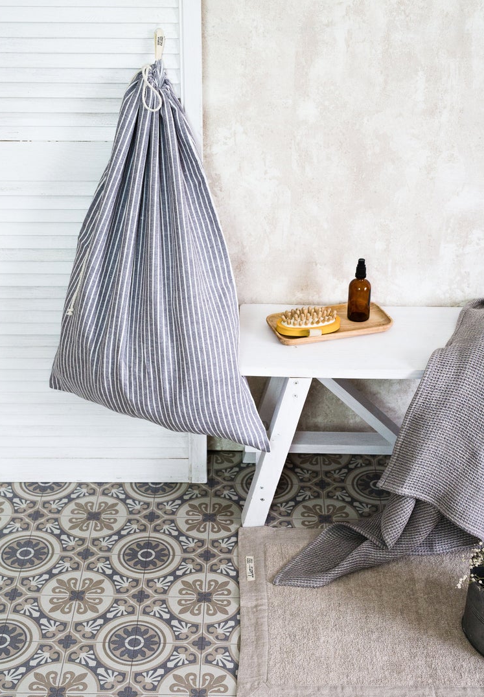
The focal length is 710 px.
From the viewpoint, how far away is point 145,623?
5.21 ft

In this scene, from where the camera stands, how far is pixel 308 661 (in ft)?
4.90

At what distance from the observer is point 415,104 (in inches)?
68.2

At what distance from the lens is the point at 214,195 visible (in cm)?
183

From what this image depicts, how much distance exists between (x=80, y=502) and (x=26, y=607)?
0.38 m

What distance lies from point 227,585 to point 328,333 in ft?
2.17

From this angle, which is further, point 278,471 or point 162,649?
point 278,471

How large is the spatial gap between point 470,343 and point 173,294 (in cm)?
69

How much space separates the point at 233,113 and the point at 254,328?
0.54 meters

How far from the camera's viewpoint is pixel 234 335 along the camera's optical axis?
164cm

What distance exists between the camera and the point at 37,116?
1.66 meters

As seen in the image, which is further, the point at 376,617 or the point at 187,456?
the point at 187,456

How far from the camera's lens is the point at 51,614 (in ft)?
5.29

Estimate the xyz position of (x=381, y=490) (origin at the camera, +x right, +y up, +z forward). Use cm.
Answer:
(40, -41, 202)

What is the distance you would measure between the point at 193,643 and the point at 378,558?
1.58ft

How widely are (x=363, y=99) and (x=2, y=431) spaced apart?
4.31ft

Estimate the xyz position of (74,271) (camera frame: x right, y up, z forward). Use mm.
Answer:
(-397, 182, 1673)

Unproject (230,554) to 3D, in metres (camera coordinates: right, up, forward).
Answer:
(-0.03, -0.52, 1.78)

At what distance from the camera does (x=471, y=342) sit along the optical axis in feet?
5.31

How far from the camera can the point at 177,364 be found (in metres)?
1.61

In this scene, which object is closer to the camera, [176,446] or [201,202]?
[201,202]
